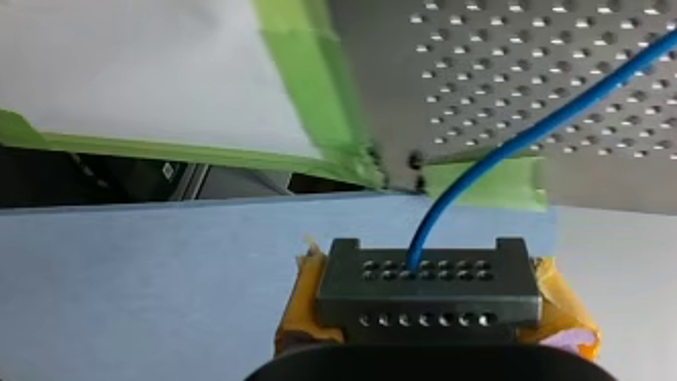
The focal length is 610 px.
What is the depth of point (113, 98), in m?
0.430
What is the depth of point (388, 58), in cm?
33.6
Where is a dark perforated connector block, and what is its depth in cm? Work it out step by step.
Position in the image: (459, 302)
Endpoints: (319, 290), (537, 290)
Size in the image = 537 - 319 = 218 px
Real size ≈ 4.0 cm
Depth = focal length × real size / size in the image = 610 × 4.0 / 218 = 11.2 cm
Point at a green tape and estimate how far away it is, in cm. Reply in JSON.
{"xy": [508, 186], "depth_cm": 39.5}
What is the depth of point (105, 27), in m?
0.369
